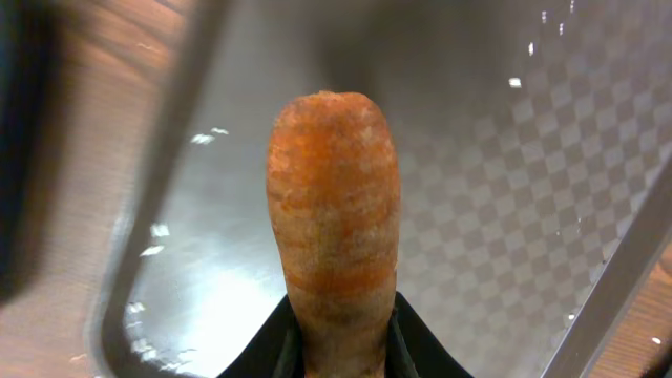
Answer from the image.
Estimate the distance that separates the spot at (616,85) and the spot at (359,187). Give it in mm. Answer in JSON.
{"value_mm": 216}
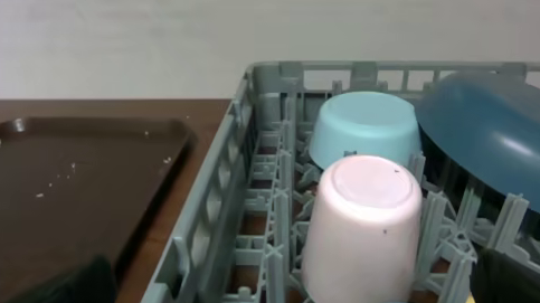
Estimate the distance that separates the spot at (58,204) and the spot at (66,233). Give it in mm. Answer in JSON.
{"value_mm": 53}
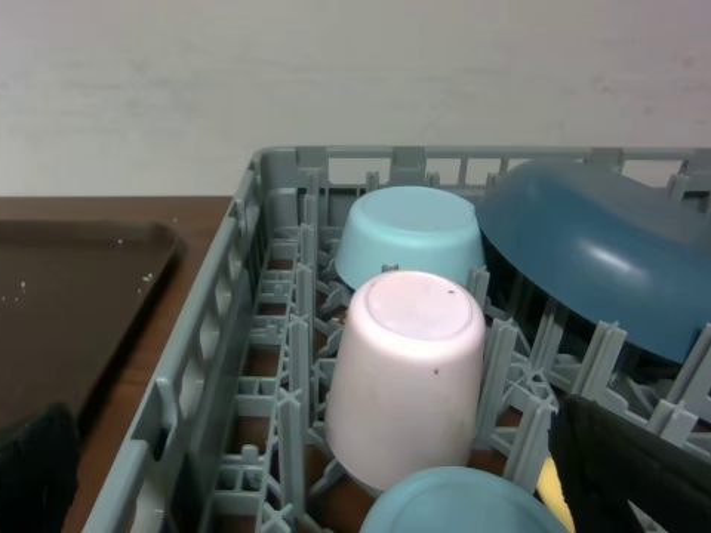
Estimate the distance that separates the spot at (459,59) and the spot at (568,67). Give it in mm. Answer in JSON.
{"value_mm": 121}
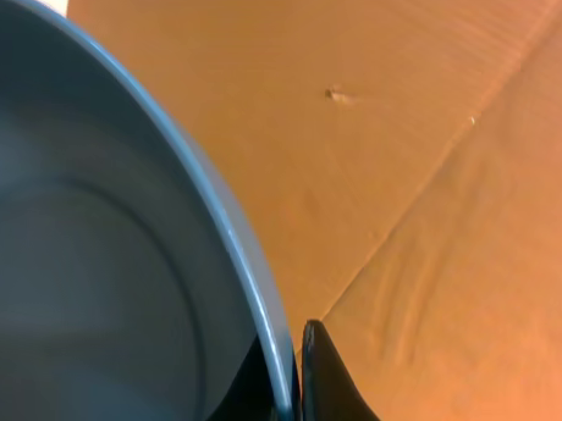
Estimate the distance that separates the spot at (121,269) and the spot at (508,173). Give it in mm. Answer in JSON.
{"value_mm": 328}
